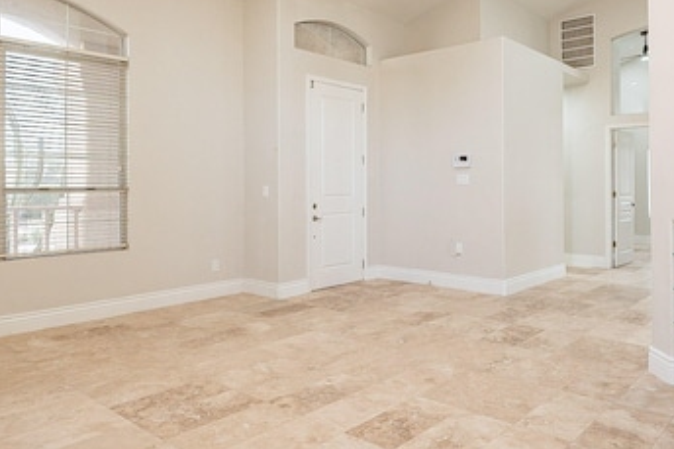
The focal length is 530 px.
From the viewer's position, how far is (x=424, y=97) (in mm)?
6738

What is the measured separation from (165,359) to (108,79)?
9.63ft

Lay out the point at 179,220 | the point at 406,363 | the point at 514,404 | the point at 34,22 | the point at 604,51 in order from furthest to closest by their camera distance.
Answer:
1. the point at 604,51
2. the point at 179,220
3. the point at 34,22
4. the point at 406,363
5. the point at 514,404

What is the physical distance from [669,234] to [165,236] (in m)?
4.75

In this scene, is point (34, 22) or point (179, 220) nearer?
point (34, 22)

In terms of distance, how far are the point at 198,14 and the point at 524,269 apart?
190 inches

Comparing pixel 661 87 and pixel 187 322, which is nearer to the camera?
pixel 661 87

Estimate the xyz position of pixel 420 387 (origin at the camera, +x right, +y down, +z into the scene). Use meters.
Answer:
(0.55, 1.02, 3.45)

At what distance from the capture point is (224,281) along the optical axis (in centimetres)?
645

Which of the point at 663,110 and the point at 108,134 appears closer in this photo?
the point at 663,110

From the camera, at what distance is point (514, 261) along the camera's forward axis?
20.4 feet

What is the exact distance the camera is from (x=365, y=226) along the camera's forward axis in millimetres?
7078

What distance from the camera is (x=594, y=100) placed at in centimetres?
769

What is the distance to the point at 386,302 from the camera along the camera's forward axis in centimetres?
583

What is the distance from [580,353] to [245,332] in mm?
2781

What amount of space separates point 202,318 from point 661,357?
13.0 ft

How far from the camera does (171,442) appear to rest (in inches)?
114

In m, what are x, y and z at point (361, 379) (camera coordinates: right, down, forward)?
(0.18, 1.01, 3.63)

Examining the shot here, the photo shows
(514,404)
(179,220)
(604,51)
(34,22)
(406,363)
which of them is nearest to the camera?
(514,404)

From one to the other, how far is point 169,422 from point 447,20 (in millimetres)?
6038

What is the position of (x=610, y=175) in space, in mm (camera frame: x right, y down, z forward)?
(4124, -741, 7632)

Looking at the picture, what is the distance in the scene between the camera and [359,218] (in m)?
7.01

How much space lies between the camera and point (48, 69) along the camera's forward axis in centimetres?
516
